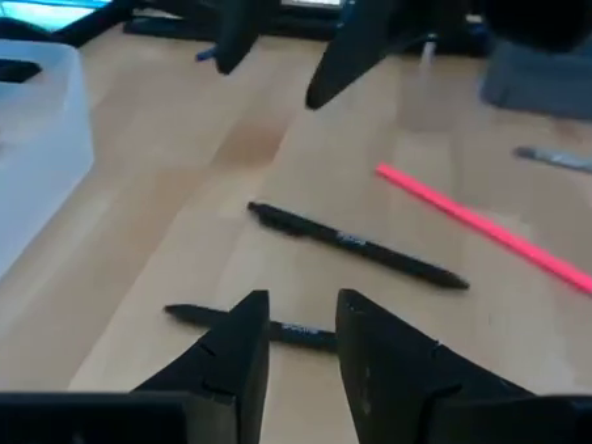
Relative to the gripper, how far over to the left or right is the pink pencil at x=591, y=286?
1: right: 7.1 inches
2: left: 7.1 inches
1
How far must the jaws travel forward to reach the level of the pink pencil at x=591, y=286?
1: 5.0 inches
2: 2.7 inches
1
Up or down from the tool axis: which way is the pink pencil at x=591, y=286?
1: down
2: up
1
